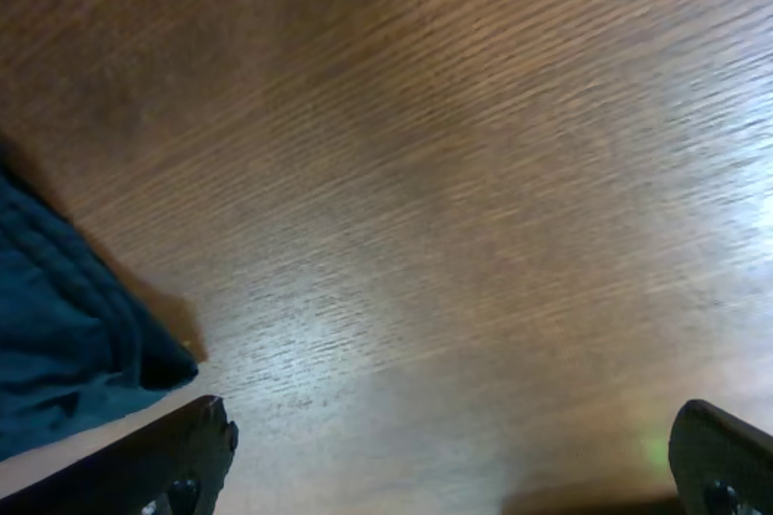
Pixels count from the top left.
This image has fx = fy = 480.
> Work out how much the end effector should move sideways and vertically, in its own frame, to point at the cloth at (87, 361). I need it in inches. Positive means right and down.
(-6.5, 2.5)
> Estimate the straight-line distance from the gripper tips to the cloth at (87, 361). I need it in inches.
8.0
